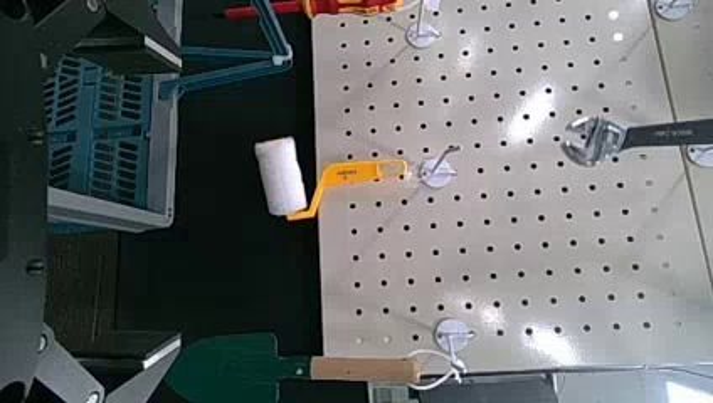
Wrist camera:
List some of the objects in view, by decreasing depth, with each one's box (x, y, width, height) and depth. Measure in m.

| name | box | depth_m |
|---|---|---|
| white wall hook | [419, 146, 43, 42] | 0.395 |
| white pegboard | [313, 0, 400, 373] | 0.380 |
| yellow paint roller | [256, 138, 153, 84] | 0.379 |
| blue plastic basket | [44, 57, 109, 151] | 0.332 |

